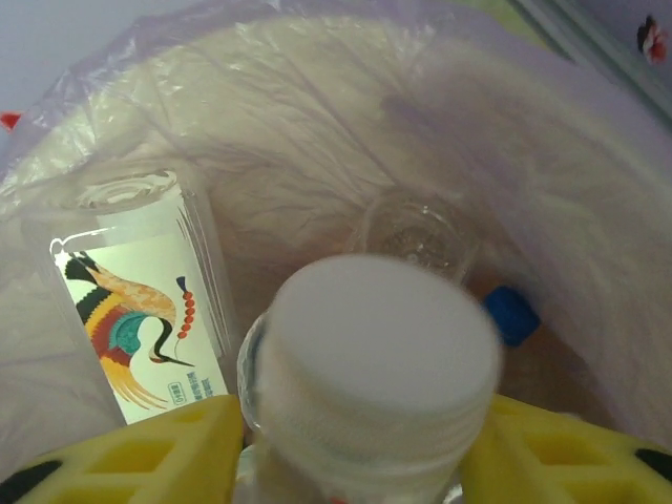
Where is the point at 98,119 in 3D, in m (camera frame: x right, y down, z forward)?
(-0.090, -0.050, 0.151)

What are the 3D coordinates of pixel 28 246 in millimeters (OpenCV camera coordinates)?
(-132, -3, 172)

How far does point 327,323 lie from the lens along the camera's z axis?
7.8 centimetres

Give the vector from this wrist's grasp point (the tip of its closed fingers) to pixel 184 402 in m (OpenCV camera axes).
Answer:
(-0.067, 0.026, 0.078)

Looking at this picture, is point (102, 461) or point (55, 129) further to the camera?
point (55, 129)

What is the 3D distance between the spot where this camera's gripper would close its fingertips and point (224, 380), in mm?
98

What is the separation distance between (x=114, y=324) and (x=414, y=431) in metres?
0.12

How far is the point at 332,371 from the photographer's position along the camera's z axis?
72mm

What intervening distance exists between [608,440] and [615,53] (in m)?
0.46

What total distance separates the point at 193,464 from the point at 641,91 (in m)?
0.47

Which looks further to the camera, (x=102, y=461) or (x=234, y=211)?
(x=234, y=211)

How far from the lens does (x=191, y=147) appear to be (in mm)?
169

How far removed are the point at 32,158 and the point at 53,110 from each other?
2.1 cm

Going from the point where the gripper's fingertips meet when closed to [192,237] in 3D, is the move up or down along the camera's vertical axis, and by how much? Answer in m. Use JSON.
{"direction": "up", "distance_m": 0.042}

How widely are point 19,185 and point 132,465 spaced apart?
140 mm

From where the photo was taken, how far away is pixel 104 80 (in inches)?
5.59

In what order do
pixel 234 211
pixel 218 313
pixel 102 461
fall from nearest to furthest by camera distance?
pixel 102 461
pixel 218 313
pixel 234 211

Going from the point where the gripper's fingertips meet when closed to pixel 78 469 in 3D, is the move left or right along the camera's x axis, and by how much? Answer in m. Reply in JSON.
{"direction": "left", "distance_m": 0.042}

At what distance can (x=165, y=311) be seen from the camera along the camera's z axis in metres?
0.15

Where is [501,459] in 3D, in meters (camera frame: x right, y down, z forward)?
(0.026, 0.033, 0.065)

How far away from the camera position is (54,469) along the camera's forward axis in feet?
0.20

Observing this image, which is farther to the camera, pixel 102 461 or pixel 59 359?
pixel 59 359

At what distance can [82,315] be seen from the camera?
14.3 centimetres

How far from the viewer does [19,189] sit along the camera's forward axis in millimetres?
160

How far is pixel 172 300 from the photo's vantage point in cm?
15.1

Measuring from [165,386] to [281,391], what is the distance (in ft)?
0.36

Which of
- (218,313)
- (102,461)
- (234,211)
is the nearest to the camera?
(102,461)
